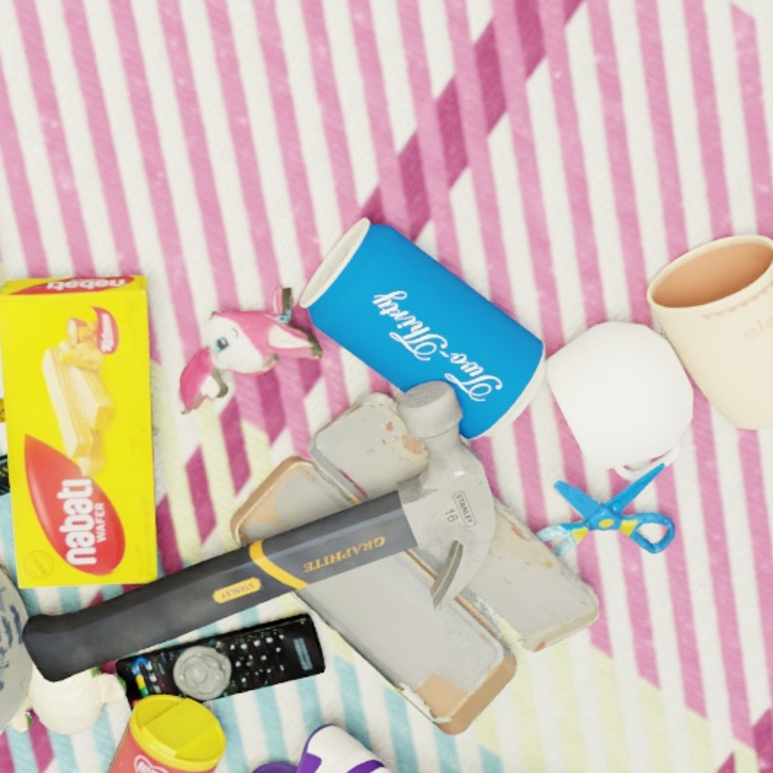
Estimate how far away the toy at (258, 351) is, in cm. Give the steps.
Endpoints: (178, 391), (313, 333)
Real span ~ 9.3 cm
Apparent span = sqrt((313 - 178)**2 + (391 - 333)**2) = 147 px
Focal length ~ 1330 px
Depth = focal length * real span / apparent span = 1330 * 9.3 / 147 = 84.1 cm
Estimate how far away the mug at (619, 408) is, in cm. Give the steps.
Endpoints: (594, 325), (662, 462)
Real span ~ 9.8 cm
Apparent span = sqrt((662 - 594)**2 + (462 - 325)**2) = 153 px
Depth = focal length * real span / apparent span = 1330 * 9.8 / 153 = 85.2 cm
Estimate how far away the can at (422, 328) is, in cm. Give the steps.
Endpoints: (326, 254), (524, 404)
Real span ~ 15.6 cm
Apparent span = sqrt((524 - 326)**2 + (404 - 254)**2) = 248 px
Depth = focal length * real span / apparent span = 1330 * 15.6 / 248 = 83.7 cm
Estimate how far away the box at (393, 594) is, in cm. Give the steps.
Endpoints: (285, 459), (514, 676)
Real span ~ 20.8 cm
Apparent span = sqrt((514 - 285)**2 + (676 - 459)**2) = 315 px
Depth = focal length * real span / apparent span = 1330 * 20.8 / 315 = 87.8 cm
